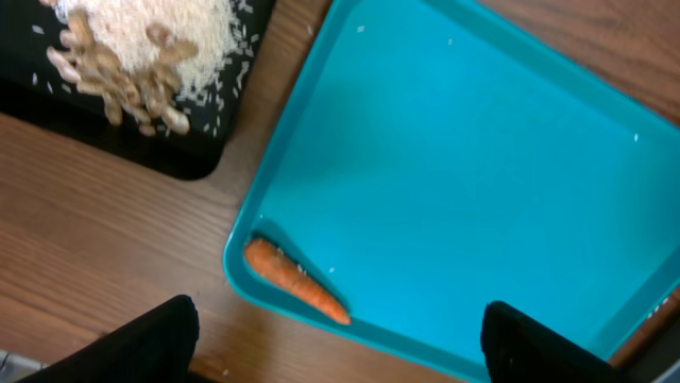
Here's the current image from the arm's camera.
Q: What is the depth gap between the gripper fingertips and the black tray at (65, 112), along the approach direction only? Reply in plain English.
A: 18.6 cm or so.
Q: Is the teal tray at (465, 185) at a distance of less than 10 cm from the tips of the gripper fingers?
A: No.
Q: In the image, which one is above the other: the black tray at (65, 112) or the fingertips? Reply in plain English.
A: The black tray at (65, 112) appears above the fingertips in the image.
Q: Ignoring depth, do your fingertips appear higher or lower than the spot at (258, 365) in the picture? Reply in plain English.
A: In the picture, the fingertips appear higher than the spot at (258, 365).
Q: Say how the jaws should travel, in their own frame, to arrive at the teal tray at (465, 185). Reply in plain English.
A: It's 11.0 cm right, 5.6 cm down and 20.5 cm forward in the gripper's frame.
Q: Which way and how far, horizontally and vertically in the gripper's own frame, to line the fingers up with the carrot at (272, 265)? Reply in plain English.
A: In the tool frame, pointing the fingers straight at the carrot at (272, 265) calls for a shift of 5.7 cm left and 11.0 cm down.
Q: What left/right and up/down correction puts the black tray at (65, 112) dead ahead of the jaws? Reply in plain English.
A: Correction is 20.7 cm left and 1.3 cm up.
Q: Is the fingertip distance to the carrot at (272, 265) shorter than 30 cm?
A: Yes.
